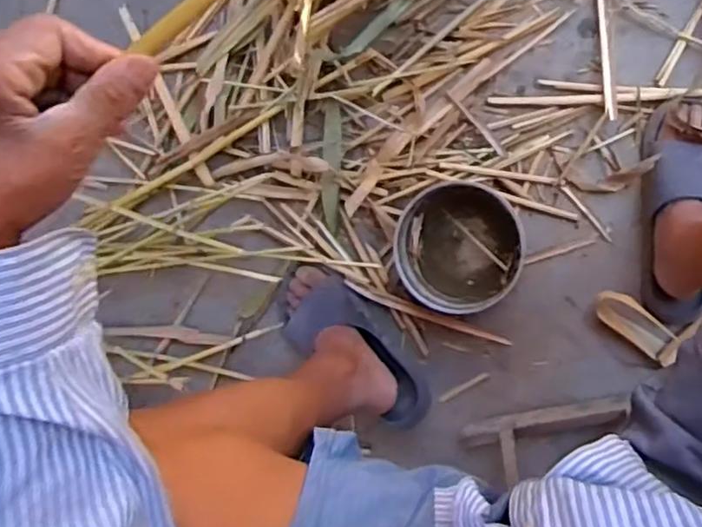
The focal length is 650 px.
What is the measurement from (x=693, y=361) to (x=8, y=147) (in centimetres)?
45.0

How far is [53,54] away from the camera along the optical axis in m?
0.334

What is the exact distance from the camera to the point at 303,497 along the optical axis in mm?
507

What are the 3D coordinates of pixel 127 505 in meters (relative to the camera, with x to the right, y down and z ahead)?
(-0.119, 0.132, 0.381)

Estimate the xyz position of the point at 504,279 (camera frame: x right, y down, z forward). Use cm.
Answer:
(19.8, 2.0, 80.6)

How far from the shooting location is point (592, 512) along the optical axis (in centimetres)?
32.1

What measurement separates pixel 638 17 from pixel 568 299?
369mm

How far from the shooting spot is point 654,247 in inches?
29.74

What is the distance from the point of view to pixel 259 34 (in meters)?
0.869

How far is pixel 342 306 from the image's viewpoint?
891 millimetres

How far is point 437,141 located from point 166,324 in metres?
0.475

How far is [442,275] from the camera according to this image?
85.1 cm

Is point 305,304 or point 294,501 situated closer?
point 294,501

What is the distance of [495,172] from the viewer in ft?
2.695

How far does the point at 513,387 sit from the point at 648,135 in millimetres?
374

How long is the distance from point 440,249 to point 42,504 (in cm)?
57.3

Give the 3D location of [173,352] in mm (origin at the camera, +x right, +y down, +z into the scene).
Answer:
(-254, 132, 1017)

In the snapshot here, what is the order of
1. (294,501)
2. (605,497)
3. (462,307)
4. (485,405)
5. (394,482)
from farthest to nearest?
(485,405), (462,307), (394,482), (294,501), (605,497)

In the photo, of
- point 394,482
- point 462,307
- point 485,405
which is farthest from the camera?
point 485,405

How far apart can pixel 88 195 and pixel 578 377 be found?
73.0 centimetres

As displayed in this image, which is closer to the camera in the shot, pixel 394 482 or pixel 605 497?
pixel 605 497

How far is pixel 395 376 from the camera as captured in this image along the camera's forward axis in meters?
0.838

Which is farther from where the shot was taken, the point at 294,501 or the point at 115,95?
the point at 294,501
